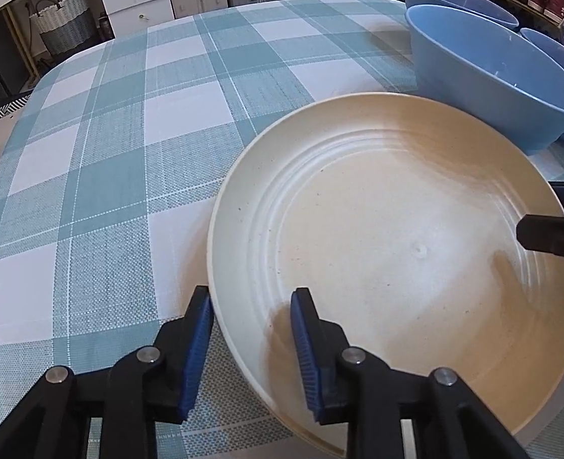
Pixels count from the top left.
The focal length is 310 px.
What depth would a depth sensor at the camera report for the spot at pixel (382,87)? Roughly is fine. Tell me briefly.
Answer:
Maybe 32 cm.
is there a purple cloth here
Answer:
no
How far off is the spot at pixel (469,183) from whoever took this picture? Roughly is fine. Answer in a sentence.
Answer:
That's 21 cm.
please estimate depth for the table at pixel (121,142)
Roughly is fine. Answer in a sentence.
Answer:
I'd say 27 cm.
